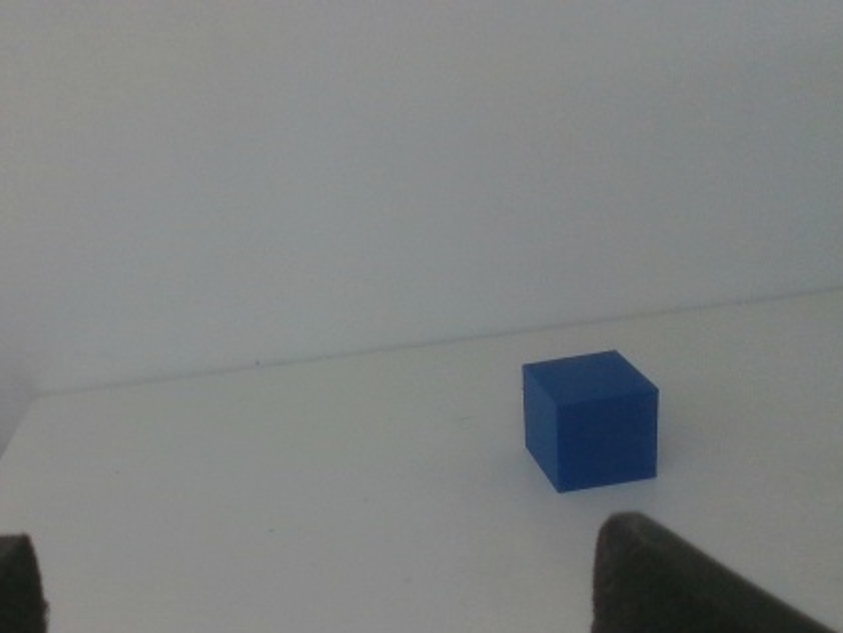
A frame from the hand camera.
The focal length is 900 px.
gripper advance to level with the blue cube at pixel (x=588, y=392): 29.3 centimeters
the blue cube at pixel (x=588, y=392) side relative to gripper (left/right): right
